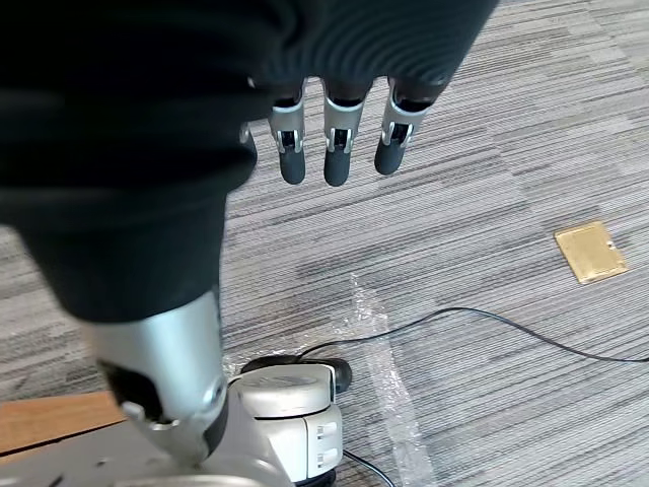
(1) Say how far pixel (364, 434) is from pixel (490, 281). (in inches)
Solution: About 16.5 in apart.
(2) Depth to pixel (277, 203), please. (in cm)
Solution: Close to 72.0 cm.
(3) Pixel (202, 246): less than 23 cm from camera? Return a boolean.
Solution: true
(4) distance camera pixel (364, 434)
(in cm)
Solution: Somewhere near 58.1 cm.
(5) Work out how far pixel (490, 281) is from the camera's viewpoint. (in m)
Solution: Approximately 0.677 m.
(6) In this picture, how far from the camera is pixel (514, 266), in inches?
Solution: Its depth is about 27.1 in.
